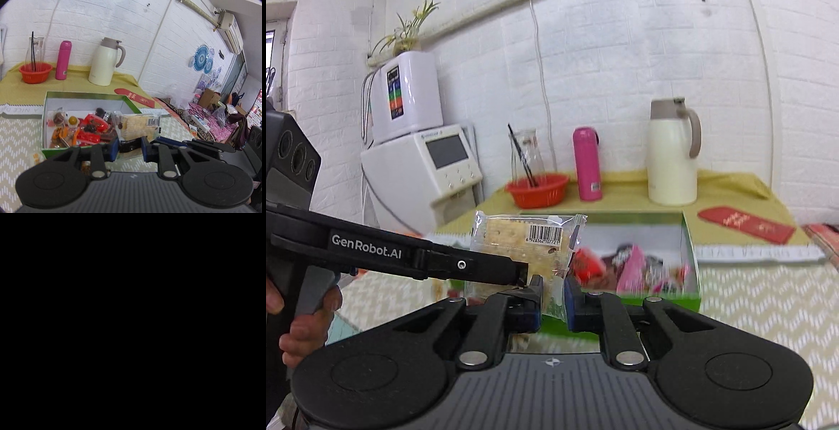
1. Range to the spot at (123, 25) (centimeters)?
59.8
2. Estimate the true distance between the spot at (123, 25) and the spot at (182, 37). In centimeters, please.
53.3
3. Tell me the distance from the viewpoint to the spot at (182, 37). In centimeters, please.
83.7
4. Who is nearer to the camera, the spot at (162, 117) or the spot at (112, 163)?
spot at (112, 163)
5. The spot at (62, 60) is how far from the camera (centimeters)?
47.9
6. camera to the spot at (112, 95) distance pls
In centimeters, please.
41.4
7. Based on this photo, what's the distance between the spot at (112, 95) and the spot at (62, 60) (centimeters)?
33.7
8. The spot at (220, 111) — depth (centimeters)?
112.7
